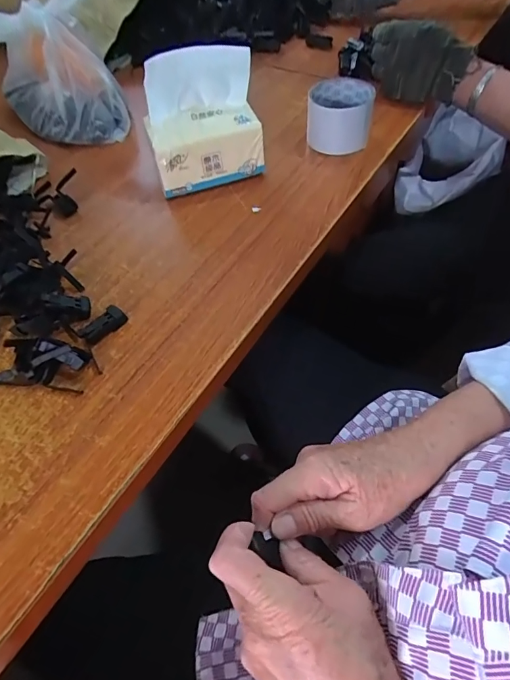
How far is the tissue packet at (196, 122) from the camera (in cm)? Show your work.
Endpoints: (204, 46), (204, 190)
True size ~ 17.7 cm
Size in pixels = 190 - 46 = 144 px
Focal length ~ 420 px
Depth = focal length * true size / size in pixels = 420 * 17.7 / 144 = 51.6 cm
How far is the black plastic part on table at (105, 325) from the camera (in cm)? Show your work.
Endpoints: (84, 340), (122, 311)
True size ~ 4.8 cm
Size in pixels = sqrt((122 - 84)**2 + (340 - 311)**2) = 48 px
Depth = focal length * true size / size in pixels = 420 * 4.8 / 48 = 42.0 cm
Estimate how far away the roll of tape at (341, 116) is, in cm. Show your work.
Endpoints: (341, 77), (341, 156)
True size ~ 10.6 cm
Size in pixels = 156 - 77 = 79 px
Depth = focal length * true size / size in pixels = 420 * 10.6 / 79 = 56.4 cm
